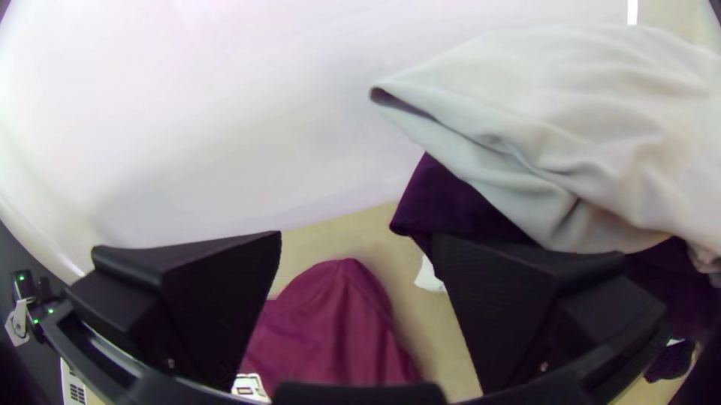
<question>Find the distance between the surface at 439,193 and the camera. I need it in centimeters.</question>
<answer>11.5 cm.</answer>
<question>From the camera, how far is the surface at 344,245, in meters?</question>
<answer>0.291 m.</answer>
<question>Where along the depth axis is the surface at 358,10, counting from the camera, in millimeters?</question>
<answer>247 mm.</answer>
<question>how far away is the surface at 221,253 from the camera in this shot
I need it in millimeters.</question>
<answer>60 mm.</answer>
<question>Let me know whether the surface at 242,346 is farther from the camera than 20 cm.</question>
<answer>No.</answer>
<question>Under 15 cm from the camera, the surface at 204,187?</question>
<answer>No.</answer>
